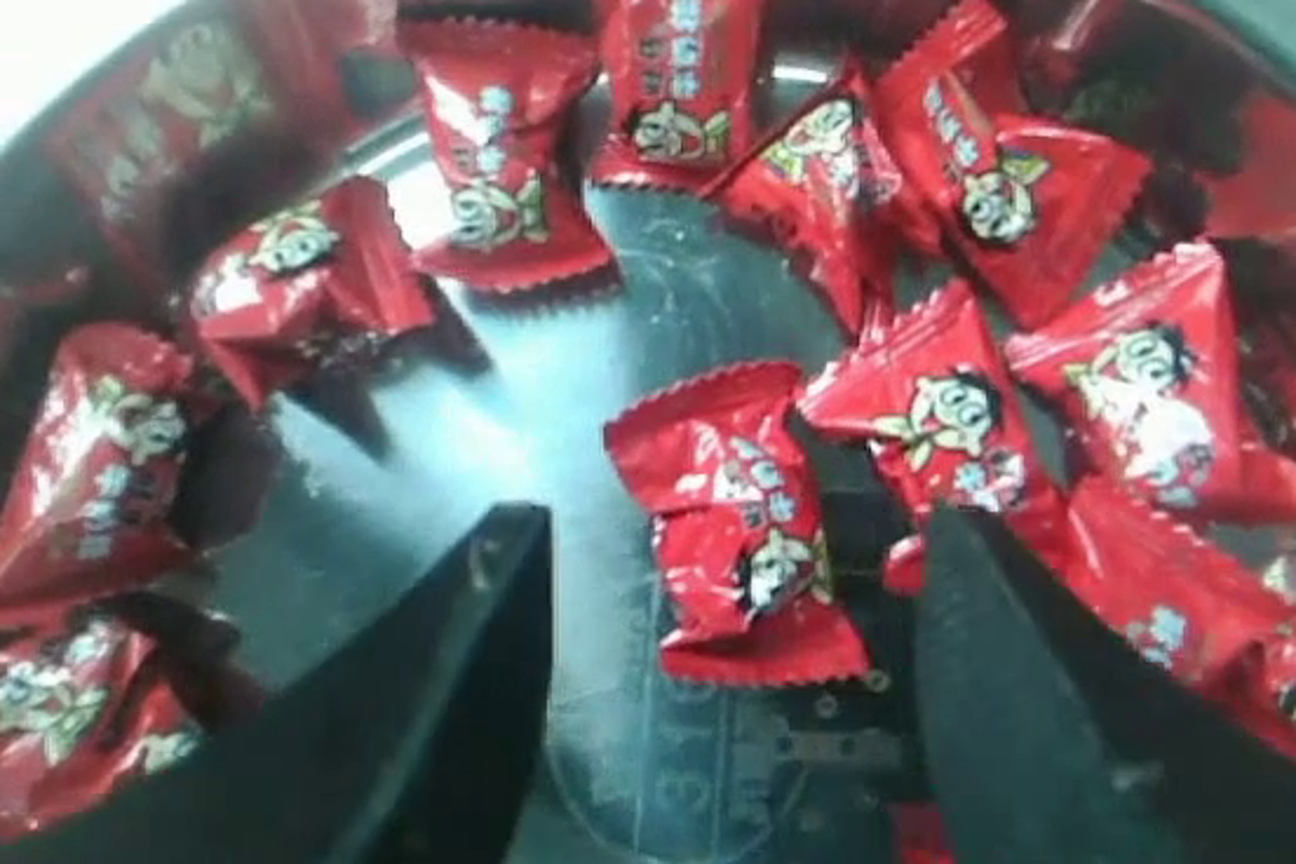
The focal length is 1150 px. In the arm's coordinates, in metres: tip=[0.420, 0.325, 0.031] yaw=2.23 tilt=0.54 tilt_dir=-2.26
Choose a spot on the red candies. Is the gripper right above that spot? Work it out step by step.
Red candies: at (736, 517)
Where the gripper would land: (770, 560)
Gap right in the image ≈ -0.004 m
Gap up in the image ≈ 0.006 m
Image right, in the arm's axes = (cos(yaw), sin(yaw)) = (cos(2.23), sin(2.23)) = (-0.612, 0.790)
Image up, in the arm's axes = (-sin(yaw), cos(yaw)) = (-0.790, -0.612)
Move = gap right × image right + gap up × image up = -0.004 × (-0.612, 0.790) + 0.006 × (-0.790, -0.612) = (-0.002, -0.007) m
Goal = tip + move = (0.420, 0.325) + (-0.002, -0.007) = (0.418, 0.318) m
Length of the move = √((-0.002)² + (-0.007)²) = 0.007 m
Lined up (within 0.02 m)? 0.007 < 0.02, so yes
